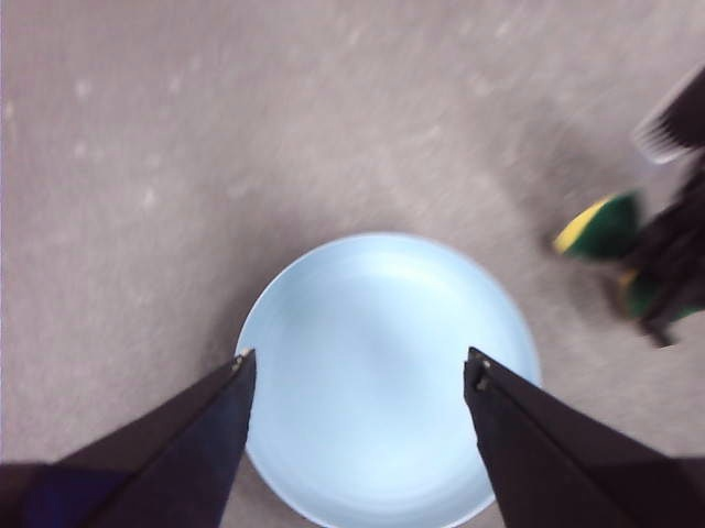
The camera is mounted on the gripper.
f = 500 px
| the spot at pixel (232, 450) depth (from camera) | 11.2 cm |
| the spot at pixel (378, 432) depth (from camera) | 33.3 cm |
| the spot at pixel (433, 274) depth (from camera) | 38.4 cm |
